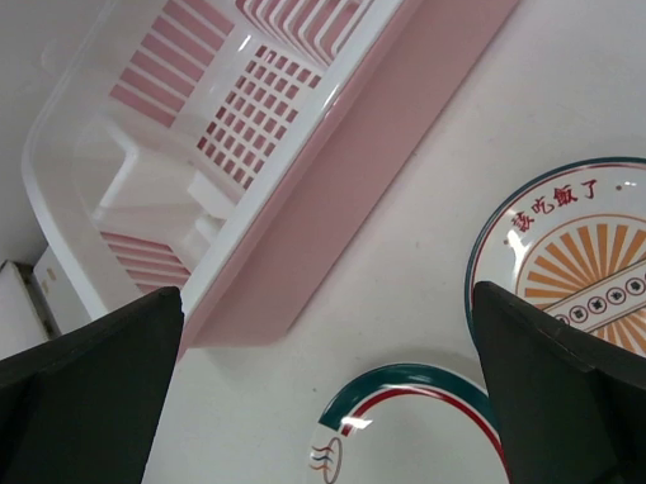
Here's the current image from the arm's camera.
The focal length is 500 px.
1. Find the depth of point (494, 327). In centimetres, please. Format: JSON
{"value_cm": 12.5}
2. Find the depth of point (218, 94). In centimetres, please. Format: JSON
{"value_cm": 56.3}
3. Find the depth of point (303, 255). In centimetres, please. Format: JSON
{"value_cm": 38.5}
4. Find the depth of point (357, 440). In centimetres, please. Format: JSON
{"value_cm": 38.4}
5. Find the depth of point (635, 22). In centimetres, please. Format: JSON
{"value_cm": 34.9}
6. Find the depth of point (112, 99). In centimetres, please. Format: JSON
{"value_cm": 51.1}
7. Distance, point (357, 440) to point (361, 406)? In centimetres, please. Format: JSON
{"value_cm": 2.6}
